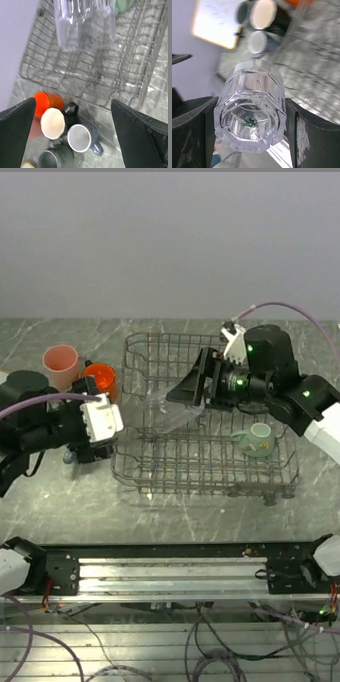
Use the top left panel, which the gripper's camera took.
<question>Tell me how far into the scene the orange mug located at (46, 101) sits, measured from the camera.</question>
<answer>approximately 17.7 in</answer>
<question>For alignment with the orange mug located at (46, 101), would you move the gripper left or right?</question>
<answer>left</answer>
